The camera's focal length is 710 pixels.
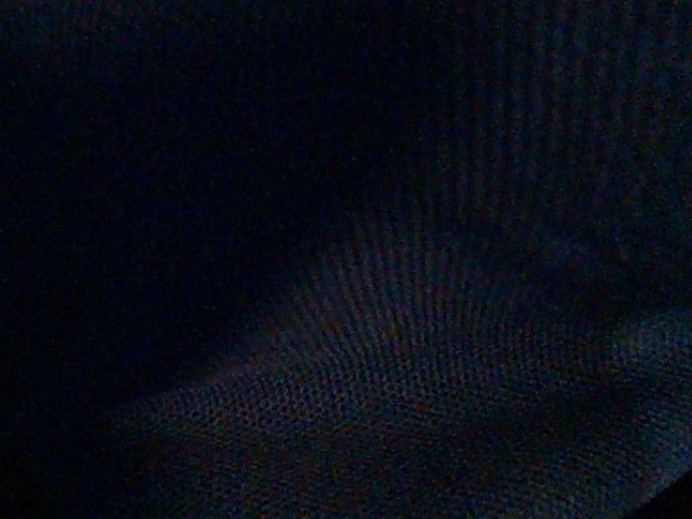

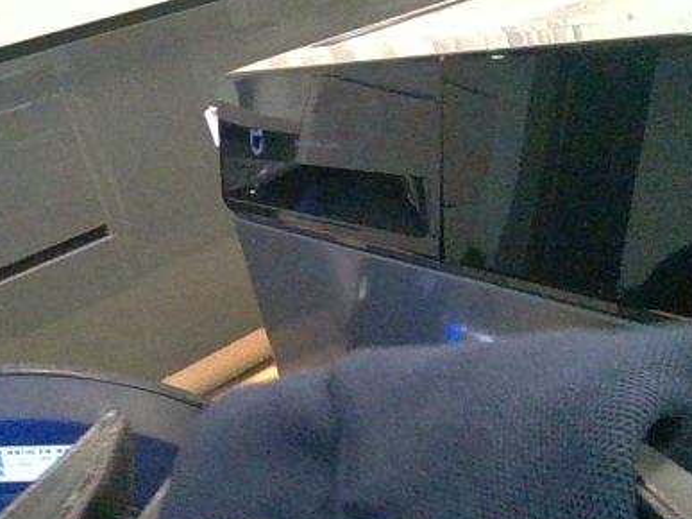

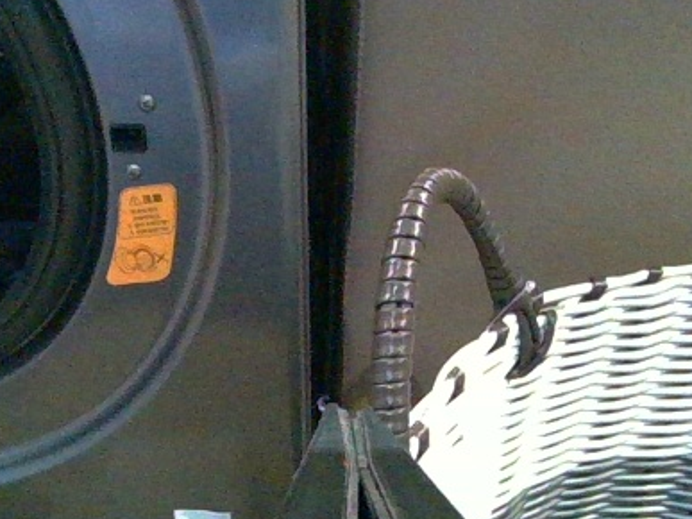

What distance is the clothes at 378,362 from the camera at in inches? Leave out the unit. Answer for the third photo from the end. 3.3
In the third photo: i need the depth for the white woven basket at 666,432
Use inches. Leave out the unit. 15.7
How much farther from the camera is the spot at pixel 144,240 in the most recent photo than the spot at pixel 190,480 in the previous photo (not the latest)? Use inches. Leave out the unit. 10.6
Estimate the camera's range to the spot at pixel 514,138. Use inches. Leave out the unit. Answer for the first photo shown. 2.8
